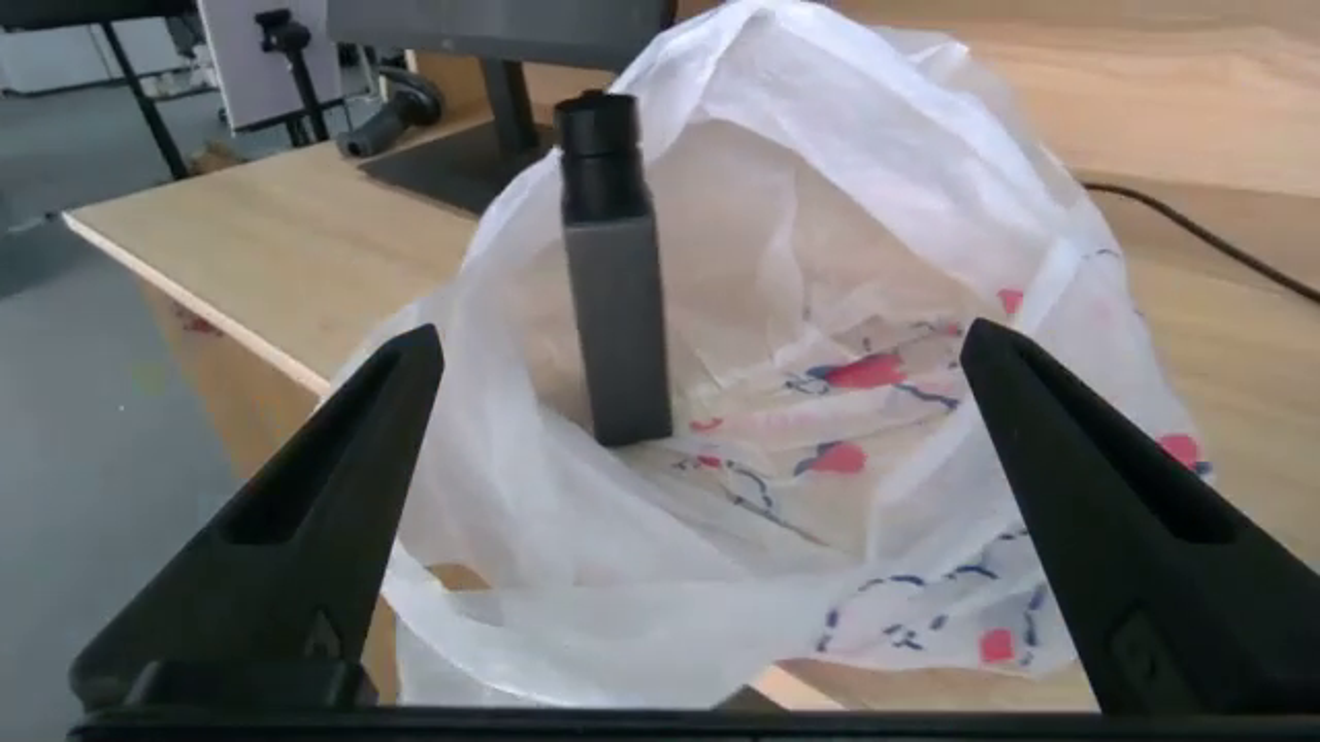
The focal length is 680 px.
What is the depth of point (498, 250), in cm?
29.9
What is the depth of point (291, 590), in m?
0.071
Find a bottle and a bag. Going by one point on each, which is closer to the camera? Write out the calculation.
Bottle: at (615, 268), depth ~ 25.6 cm
Bag: at (931, 514), depth ~ 21.1 cm
Depths: 21.1 < 25.6
Answer: bag
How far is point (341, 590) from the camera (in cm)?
8.2
